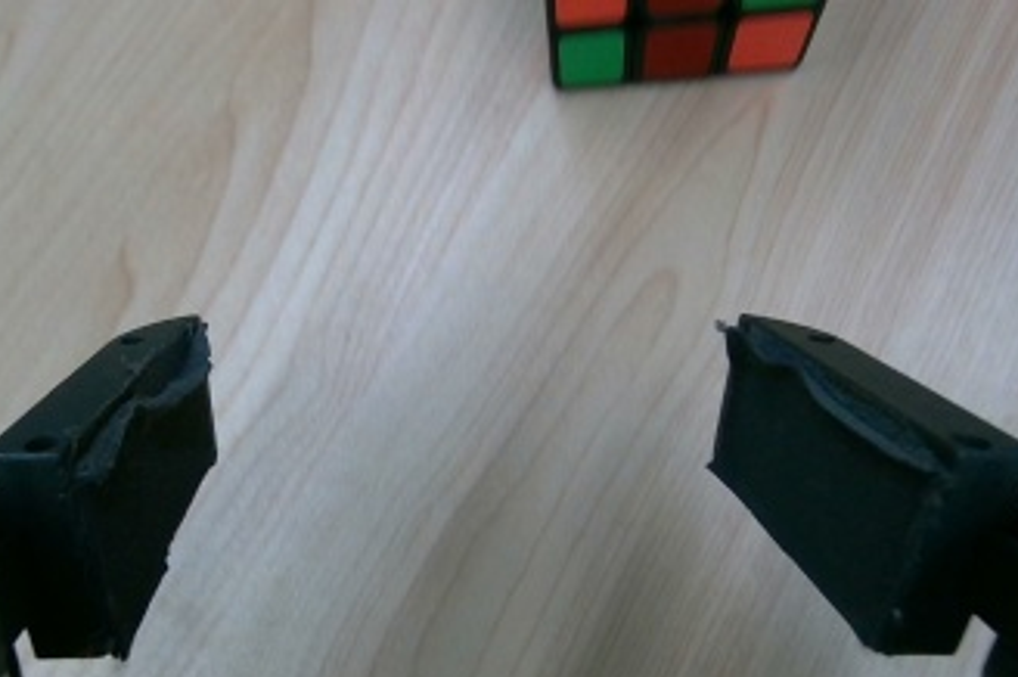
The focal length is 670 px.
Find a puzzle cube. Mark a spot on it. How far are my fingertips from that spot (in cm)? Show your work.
Where the fingertips would meet: pixel (480, 411), depth ~ 11.2 cm
Puzzle cube: pixel (622, 38), depth ~ 14.7 cm
Ahead = object depth - fingertip depth = 14.7 - 11.2 = 3.5 cm
Right of the fingertips ~ 3.5 cm
Down from the fingertips ~ -8.0 cm
Distance = sqrt(ahead**2 + right**2 + down**2) = sqrt(3.5**2 + 3.5**2 + (-8.0)**2) = 9.4 cm
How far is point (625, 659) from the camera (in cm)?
12.2
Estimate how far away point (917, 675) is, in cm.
11.0
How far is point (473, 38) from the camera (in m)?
0.176
